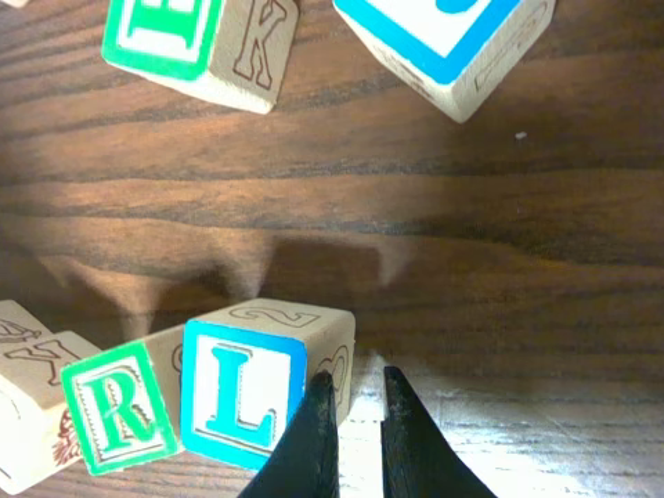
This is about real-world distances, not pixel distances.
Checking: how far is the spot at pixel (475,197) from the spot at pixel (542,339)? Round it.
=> 4 cm
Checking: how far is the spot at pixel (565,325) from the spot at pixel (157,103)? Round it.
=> 13 cm
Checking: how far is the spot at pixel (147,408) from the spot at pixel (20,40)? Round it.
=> 14 cm
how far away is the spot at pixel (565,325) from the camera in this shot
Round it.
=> 10 cm
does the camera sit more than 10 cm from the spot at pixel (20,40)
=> yes
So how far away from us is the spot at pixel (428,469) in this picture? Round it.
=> 6 cm
